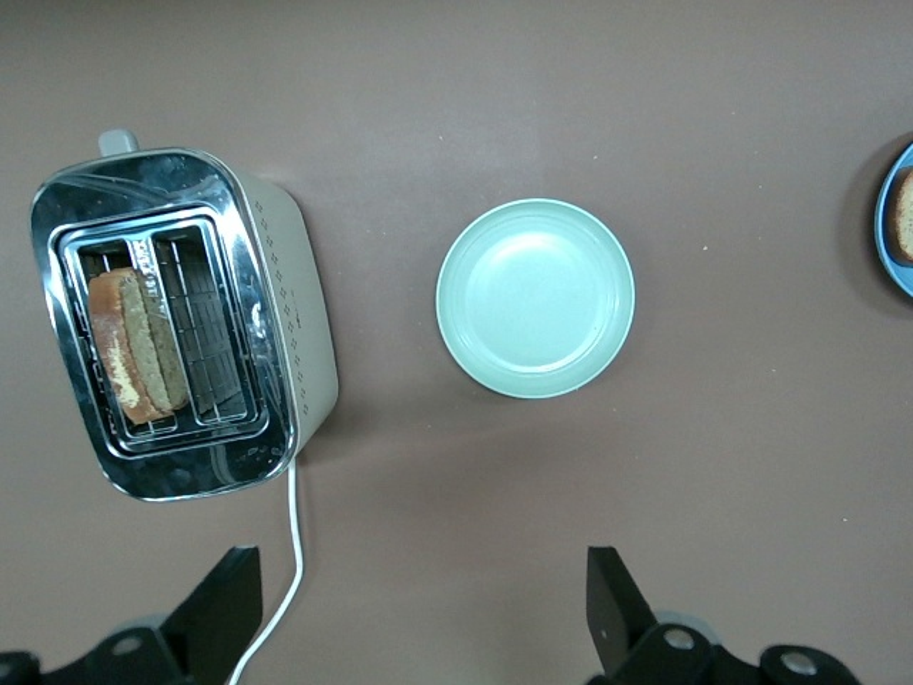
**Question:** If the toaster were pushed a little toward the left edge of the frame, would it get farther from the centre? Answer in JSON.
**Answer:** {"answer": "yes"}

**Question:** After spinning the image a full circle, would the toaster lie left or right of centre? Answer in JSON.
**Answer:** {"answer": "left"}

